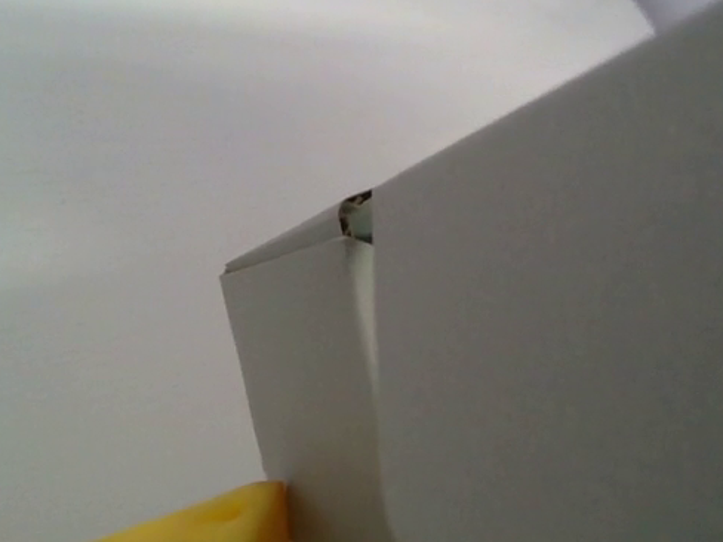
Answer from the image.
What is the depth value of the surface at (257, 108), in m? About 0.295 metres.
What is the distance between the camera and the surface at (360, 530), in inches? About 3.1 inches.
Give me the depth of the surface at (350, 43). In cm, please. About 36.3 centimetres.
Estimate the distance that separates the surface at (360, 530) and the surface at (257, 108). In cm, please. About 25.1 centimetres.
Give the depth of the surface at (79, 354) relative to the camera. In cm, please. About 19.4 centimetres.
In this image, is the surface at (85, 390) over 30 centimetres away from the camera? No.
